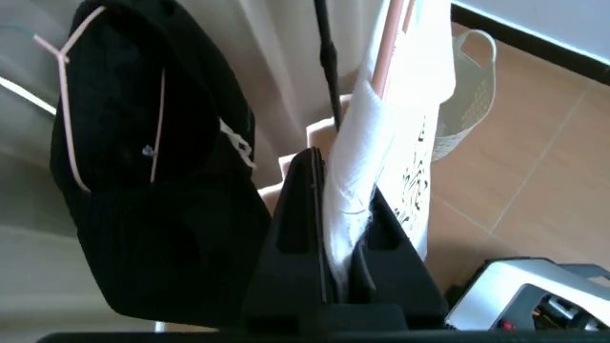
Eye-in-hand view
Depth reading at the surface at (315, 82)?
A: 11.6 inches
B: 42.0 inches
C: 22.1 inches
B
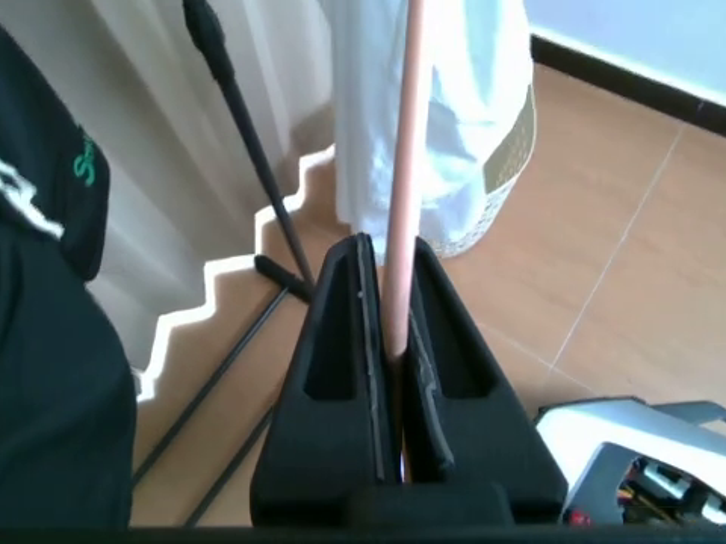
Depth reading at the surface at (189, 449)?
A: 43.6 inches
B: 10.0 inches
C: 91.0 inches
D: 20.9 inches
A
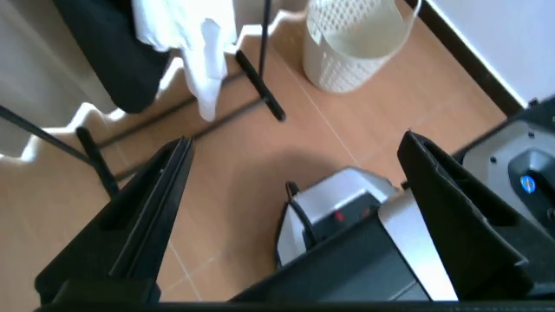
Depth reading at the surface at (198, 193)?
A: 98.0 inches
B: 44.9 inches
B
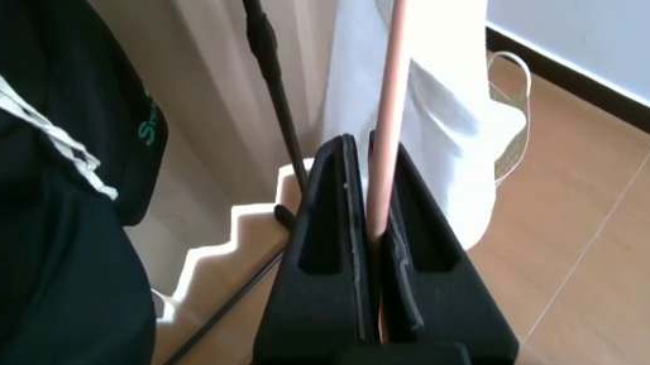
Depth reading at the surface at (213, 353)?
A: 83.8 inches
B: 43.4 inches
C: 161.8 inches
B
